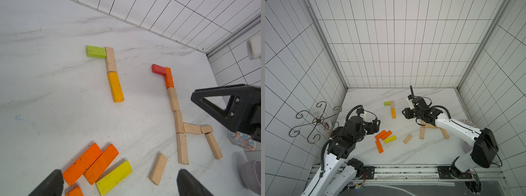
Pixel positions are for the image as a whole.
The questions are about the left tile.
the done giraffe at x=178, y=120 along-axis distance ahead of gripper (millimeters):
315
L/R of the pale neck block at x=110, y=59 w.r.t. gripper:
left
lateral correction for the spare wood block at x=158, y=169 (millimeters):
right: 111
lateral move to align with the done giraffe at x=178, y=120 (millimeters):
right: 213
